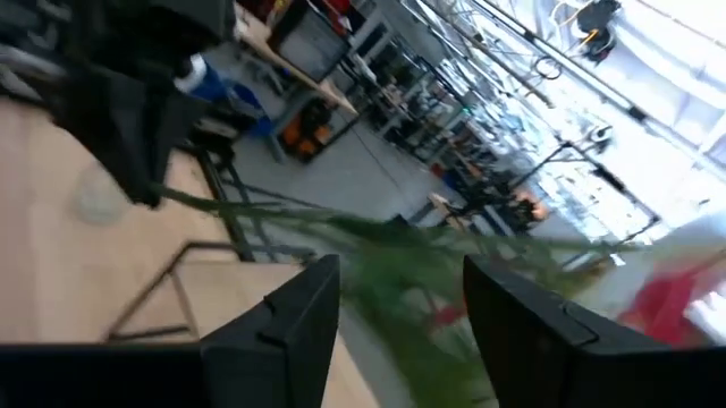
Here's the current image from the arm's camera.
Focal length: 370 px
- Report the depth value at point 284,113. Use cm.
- 334.8 cm
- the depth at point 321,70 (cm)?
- 275.2 cm
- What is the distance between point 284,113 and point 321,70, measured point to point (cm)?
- 74.4 cm
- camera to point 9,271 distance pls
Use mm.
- 395 mm
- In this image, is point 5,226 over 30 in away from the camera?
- No
